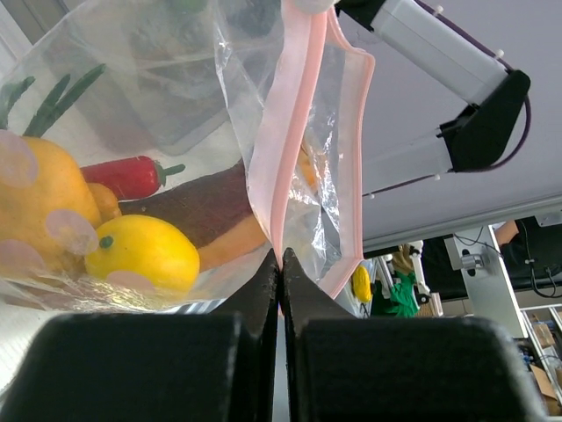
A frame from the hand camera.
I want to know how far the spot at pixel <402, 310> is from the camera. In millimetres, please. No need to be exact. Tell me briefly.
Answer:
I'd estimate 1448mm.
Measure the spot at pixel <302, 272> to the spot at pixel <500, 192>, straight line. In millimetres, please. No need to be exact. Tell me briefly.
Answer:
It's about 828mm.
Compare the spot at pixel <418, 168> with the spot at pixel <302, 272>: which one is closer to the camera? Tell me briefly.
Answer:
The spot at pixel <302, 272> is the nearer one.
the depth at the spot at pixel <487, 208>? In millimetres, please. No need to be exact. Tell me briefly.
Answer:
About 805mm from the camera.
